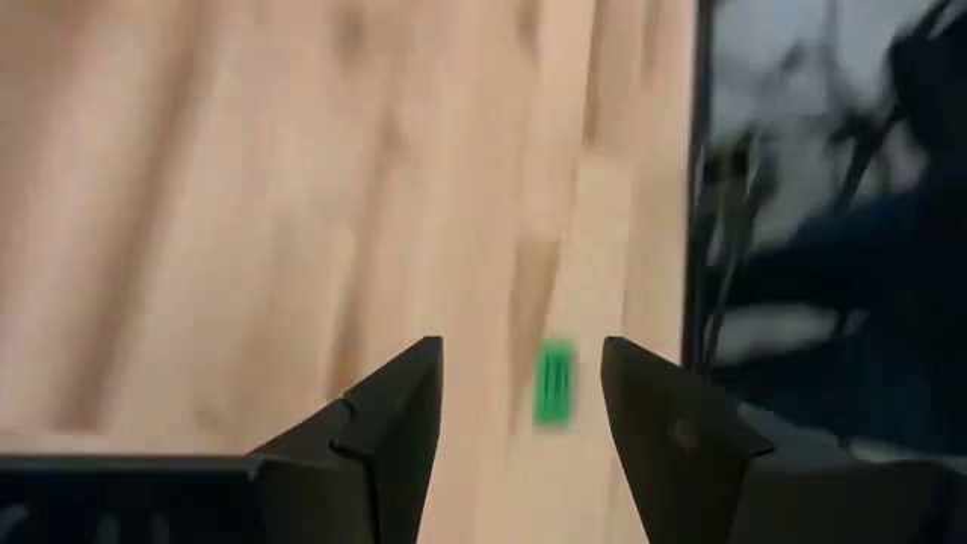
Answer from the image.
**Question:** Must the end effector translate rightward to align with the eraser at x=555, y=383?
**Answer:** Yes.

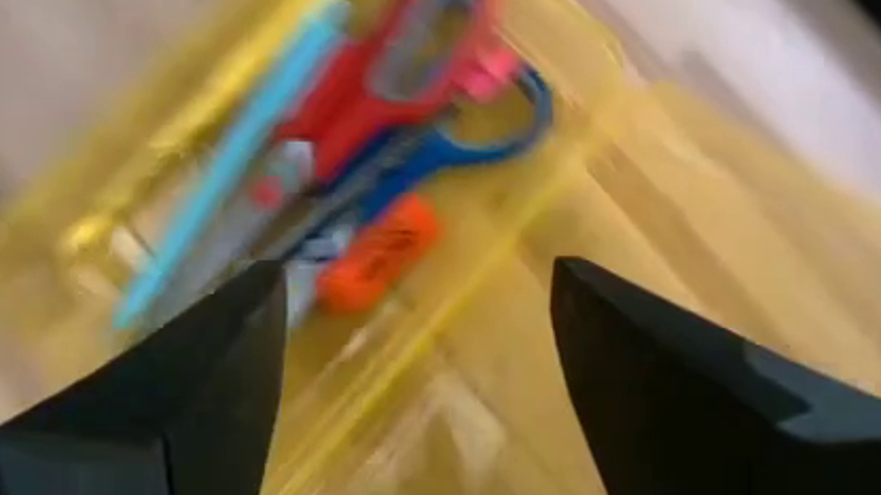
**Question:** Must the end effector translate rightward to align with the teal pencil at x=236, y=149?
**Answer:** No.

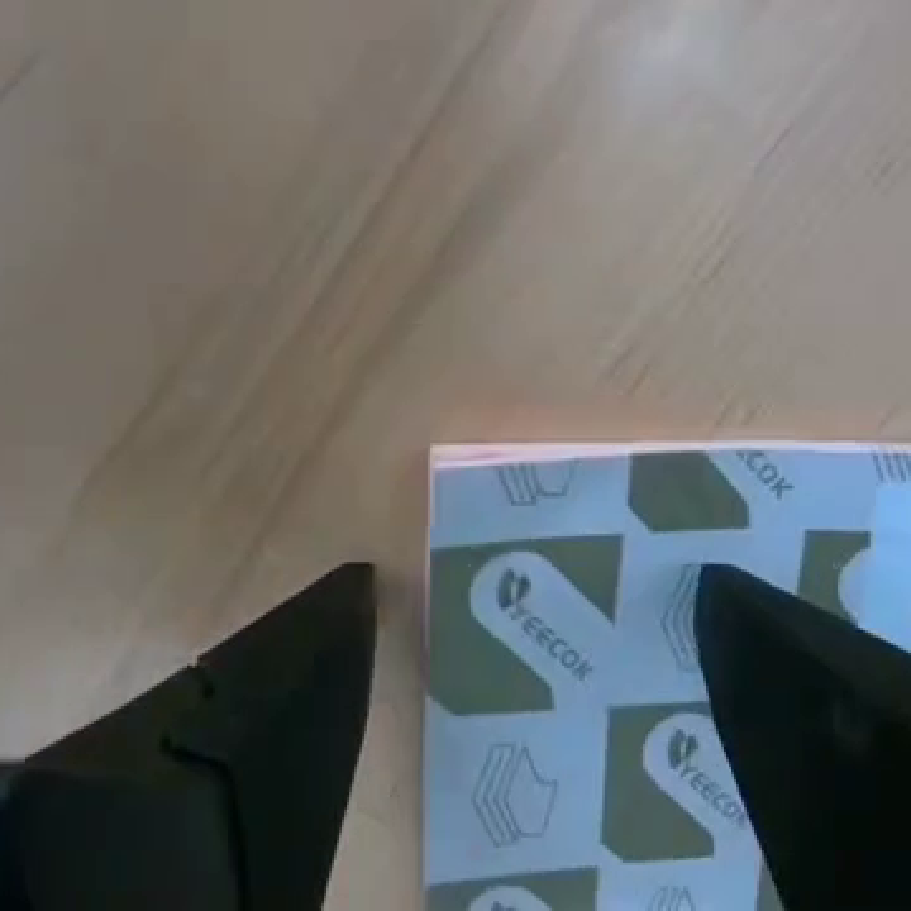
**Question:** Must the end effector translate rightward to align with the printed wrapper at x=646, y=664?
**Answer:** Yes.

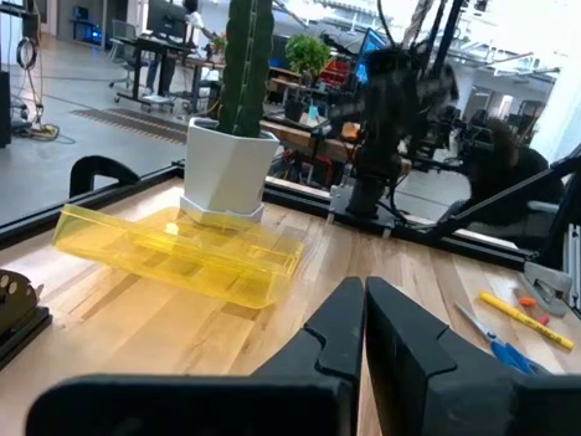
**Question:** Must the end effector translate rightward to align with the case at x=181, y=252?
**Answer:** No.

